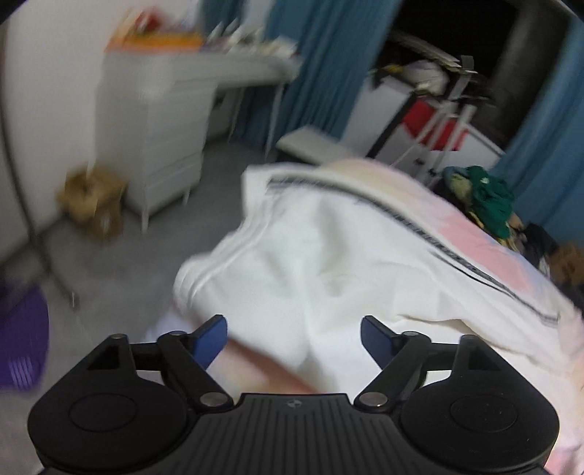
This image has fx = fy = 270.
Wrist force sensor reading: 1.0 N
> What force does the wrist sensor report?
The wrist sensor reports a force of 1.0 N.
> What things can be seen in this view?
A crumpled white cloth with a dark stripe, a white cabinet, blue curtains, a grey floor, a purple item and the black gripper are in view.
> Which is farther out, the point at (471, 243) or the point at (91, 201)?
The point at (91, 201)
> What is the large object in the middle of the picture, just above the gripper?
It is a crumpled white cloth with a dark stripe.
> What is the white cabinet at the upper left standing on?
The grey floor.
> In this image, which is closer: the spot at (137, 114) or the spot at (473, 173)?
The spot at (137, 114)
